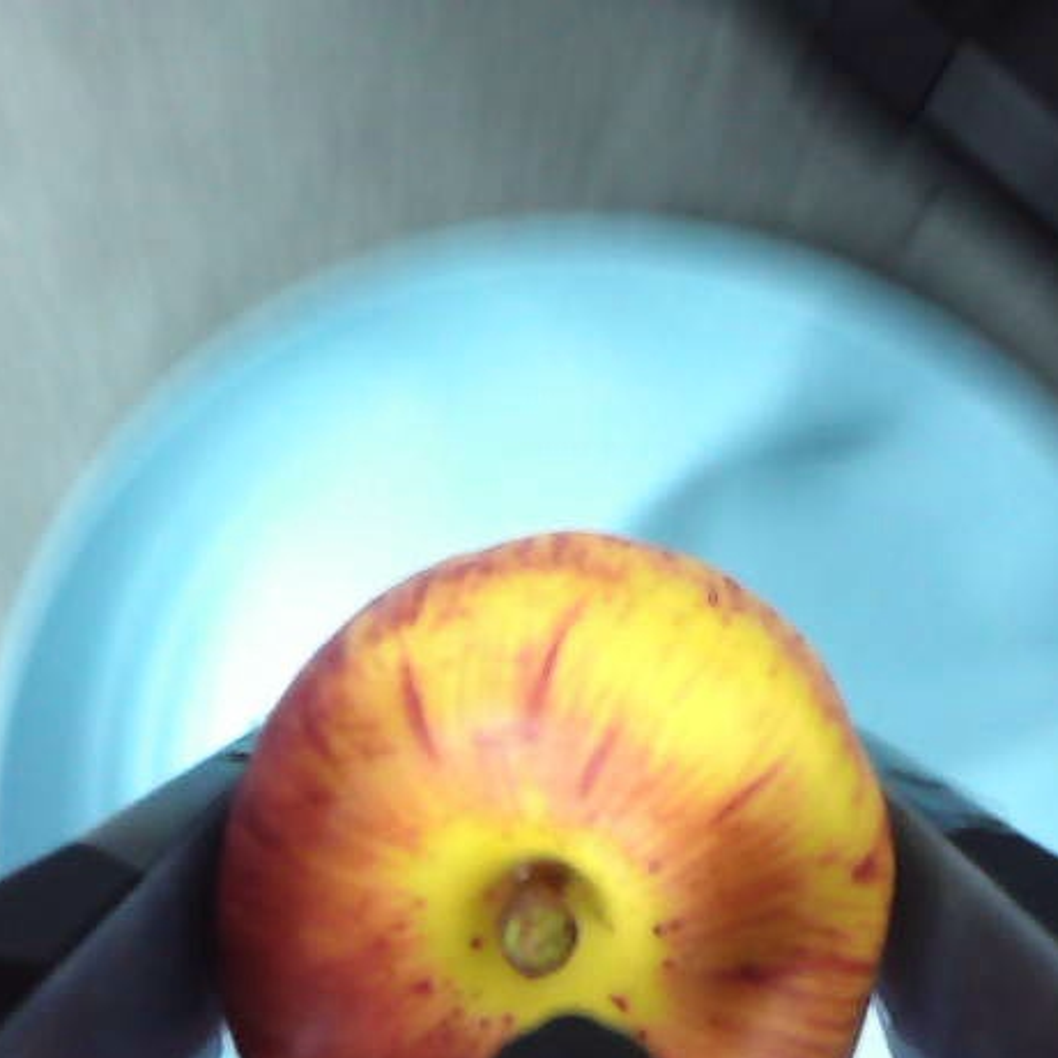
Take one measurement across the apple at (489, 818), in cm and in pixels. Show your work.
Actual size ≈ 6.2 cm
Endpoints: (228, 818), (886, 818)
Size in the image = 886 - 228 = 658 px
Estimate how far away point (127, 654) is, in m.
0.188
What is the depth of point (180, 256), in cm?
20.4
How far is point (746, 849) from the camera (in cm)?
8.8
